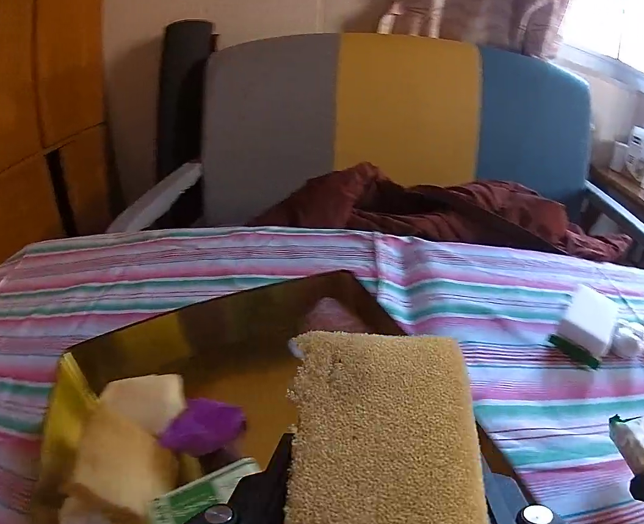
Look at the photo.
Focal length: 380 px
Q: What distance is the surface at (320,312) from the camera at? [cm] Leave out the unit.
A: 30.7
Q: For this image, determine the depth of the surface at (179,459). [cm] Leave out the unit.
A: 22.9
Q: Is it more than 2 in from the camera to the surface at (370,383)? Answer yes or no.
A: yes
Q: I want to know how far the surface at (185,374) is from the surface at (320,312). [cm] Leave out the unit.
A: 13.0
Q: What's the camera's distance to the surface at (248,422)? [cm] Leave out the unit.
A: 25.8
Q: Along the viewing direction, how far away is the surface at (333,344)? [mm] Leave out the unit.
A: 105
